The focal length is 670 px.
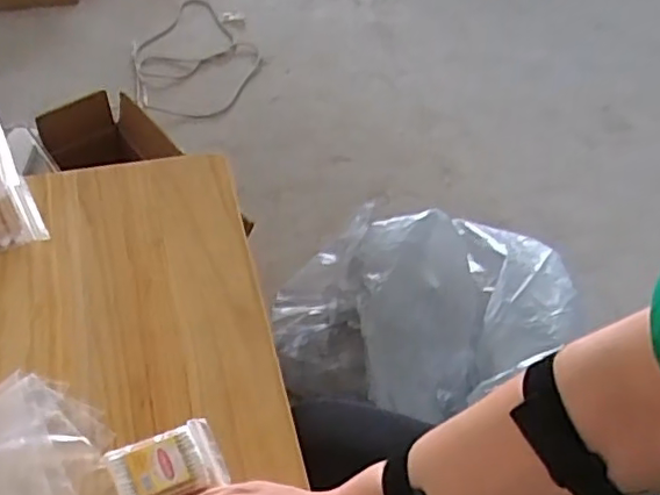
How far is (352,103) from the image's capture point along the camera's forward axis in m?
1.691

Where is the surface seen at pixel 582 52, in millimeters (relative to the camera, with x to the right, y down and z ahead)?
(593, -466, 1833)

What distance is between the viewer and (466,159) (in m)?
1.558

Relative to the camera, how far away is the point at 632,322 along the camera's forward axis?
0.402 metres

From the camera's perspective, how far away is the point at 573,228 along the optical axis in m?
1.484

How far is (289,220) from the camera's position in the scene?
144.1 cm

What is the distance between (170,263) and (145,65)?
1107 mm

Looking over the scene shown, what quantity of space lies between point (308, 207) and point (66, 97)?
29.95 inches

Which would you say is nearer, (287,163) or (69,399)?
(69,399)

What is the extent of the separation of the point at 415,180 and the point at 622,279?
441 mm

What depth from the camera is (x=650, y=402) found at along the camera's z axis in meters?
0.373

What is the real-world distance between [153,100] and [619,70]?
1131mm

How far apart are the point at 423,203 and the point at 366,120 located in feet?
0.956

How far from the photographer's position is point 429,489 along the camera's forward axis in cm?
43.3

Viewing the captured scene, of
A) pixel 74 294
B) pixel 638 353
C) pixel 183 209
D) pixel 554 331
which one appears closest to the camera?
pixel 638 353

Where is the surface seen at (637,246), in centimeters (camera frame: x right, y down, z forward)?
(58.9, 0.8, 146.6)

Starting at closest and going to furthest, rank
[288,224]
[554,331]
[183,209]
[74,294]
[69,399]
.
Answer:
1. [69,399]
2. [74,294]
3. [183,209]
4. [554,331]
5. [288,224]

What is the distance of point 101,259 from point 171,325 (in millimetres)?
107

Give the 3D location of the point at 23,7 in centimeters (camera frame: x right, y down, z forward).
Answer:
(-78.8, -60.9, 165.4)

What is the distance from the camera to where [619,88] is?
5.821 feet

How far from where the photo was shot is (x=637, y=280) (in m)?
1.403

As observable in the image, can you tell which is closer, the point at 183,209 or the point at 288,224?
the point at 183,209

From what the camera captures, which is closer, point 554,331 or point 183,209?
point 183,209
